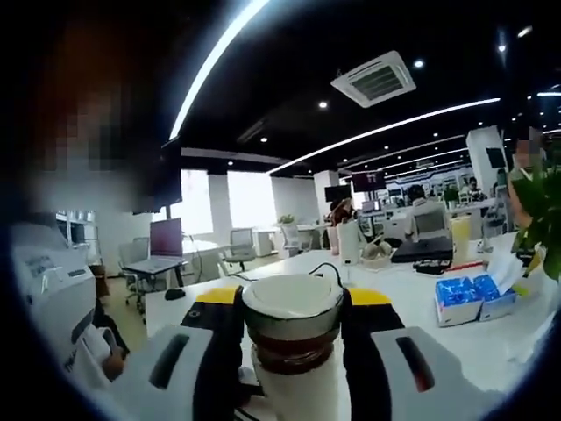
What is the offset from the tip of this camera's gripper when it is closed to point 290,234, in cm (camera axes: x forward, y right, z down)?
(370.6, -1.4, 58.3)

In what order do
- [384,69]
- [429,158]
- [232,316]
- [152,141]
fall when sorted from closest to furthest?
[232,316] → [384,69] → [152,141] → [429,158]

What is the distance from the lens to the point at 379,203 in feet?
10.070

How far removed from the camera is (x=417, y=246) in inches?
30.07

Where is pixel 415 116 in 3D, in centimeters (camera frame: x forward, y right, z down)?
(292.6, 262.5, -185.6)

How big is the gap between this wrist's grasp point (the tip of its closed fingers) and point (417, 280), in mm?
586

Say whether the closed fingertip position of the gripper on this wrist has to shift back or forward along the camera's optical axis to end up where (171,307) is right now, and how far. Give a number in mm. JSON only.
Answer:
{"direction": "forward", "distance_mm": 370}

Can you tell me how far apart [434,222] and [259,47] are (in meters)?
2.882

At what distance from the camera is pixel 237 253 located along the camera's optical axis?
3235mm

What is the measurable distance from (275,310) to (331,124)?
4.179m

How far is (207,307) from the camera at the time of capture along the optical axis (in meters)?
0.075

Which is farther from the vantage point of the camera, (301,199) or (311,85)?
(301,199)

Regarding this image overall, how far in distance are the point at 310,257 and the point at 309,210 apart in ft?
18.258

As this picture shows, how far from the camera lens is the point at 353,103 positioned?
9.547 feet

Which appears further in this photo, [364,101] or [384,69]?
[364,101]

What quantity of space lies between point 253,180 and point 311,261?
5.189m

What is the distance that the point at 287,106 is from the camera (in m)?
2.982

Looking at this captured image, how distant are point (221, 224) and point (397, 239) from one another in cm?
427.5

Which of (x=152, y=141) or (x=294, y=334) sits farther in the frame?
(x=152, y=141)

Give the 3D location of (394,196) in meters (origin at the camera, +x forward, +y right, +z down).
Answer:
(5.237, 3.286, -0.256)

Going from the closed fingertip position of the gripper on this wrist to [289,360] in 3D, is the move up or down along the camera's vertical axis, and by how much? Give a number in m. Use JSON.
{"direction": "down", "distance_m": 0.028}

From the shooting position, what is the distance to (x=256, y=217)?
5.684m

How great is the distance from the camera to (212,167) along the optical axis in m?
5.023

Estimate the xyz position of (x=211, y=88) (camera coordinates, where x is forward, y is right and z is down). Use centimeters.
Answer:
(217.1, -117.6, -172.5)

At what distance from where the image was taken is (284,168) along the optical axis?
624.4 cm

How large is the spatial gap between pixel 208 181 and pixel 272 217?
236.9 centimetres

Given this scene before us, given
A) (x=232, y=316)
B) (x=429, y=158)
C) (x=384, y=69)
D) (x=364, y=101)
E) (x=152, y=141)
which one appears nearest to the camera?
(x=232, y=316)
